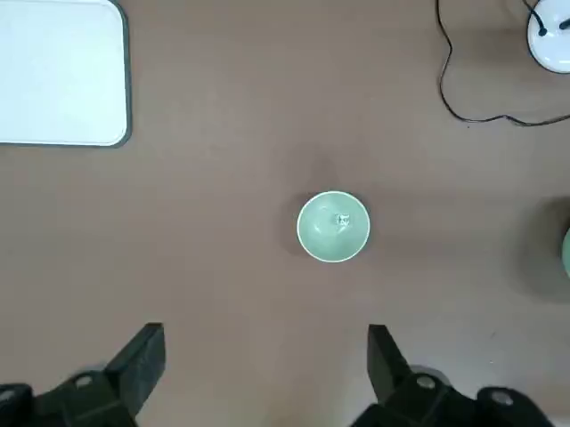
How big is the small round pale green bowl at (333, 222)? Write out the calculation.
Physical span ≈ 12.5 cm
Edges: (297, 226), (370, 226)
Apparent span = 370 − 297 = 73 px
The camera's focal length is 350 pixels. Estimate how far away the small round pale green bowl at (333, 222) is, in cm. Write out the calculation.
Distance = focal length × physical span ÷ apparent span = 350 × 12.5 ÷ 73 = 59.9 cm
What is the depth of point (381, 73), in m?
0.582
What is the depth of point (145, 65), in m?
0.587
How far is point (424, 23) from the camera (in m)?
0.568
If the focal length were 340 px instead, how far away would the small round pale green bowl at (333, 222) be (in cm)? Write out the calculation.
Distance = focal length × physical span ÷ apparent span = 340 × 12.5 ÷ 73 = 58.2 cm
